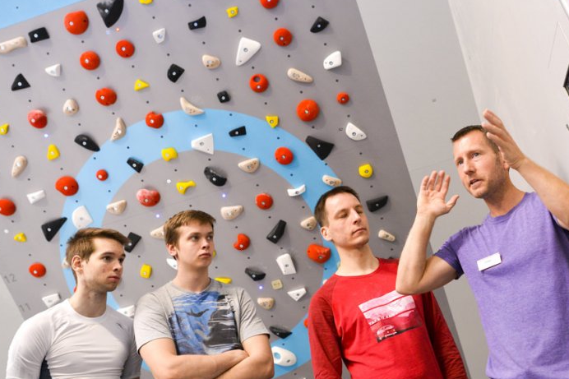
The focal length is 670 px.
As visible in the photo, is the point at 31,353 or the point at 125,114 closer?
the point at 31,353

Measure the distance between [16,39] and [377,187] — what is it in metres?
2.00

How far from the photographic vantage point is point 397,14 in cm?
328

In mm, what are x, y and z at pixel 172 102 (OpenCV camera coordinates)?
(-568, -443, 3445)

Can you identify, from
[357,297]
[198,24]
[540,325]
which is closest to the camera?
[540,325]

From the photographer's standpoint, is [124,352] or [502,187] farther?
[124,352]

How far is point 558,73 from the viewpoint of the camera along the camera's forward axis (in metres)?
1.86

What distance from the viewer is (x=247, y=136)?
3409 mm

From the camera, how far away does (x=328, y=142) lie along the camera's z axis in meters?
3.34

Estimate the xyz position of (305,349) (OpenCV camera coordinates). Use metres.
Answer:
(0.11, 0.81, 3.40)

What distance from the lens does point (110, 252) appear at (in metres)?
2.53

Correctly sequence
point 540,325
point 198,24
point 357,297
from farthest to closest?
point 198,24
point 357,297
point 540,325

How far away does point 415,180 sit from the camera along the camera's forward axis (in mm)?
3302

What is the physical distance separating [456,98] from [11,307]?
254cm

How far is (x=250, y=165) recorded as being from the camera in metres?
3.37

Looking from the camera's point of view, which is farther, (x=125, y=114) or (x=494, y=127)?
(x=125, y=114)

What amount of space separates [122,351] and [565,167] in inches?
65.2

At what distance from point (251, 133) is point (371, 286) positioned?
131 centimetres

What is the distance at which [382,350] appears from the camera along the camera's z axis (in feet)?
7.32

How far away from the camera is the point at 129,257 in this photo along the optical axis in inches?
139

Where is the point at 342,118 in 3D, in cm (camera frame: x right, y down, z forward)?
(29, -35, 334)

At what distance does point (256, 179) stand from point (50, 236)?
1.12 m

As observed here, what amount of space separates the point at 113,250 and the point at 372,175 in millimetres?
1358
